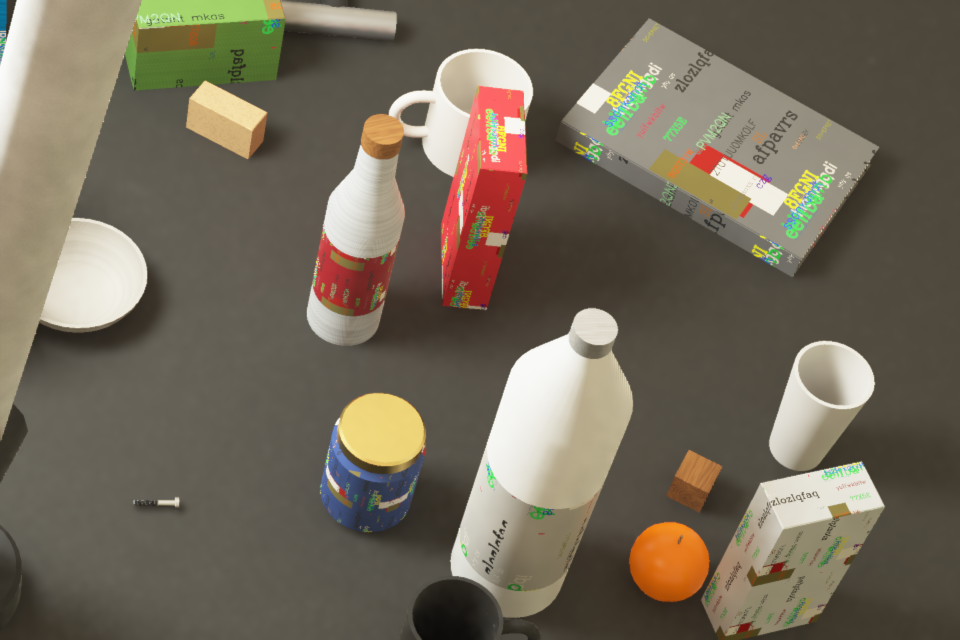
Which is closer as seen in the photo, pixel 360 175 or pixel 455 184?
pixel 360 175

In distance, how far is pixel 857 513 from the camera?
1.603 metres

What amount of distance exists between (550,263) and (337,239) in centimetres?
25.3

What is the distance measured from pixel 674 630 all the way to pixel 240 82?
0.628 metres

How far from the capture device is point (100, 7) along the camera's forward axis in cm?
108.4

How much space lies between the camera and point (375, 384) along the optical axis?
1803 millimetres

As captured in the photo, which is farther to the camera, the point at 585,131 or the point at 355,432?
the point at 585,131

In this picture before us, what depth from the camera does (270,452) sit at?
5.727 ft

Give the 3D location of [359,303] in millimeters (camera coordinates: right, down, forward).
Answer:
(-95, -13, 1777)

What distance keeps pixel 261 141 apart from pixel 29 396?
0.330m

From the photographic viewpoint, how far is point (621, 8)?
83.28 inches

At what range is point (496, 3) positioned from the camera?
2.089 meters

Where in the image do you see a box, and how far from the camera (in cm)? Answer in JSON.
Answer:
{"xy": [791, 551], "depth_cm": 161.8}

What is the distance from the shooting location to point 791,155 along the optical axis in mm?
2003

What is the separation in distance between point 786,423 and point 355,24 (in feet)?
1.785

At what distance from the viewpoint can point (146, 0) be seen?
74.90 inches

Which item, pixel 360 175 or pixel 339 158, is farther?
pixel 339 158

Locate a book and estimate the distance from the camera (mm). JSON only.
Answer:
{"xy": [718, 146], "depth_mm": 1994}

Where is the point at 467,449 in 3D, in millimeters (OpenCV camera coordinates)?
(-10, 103, 1781)
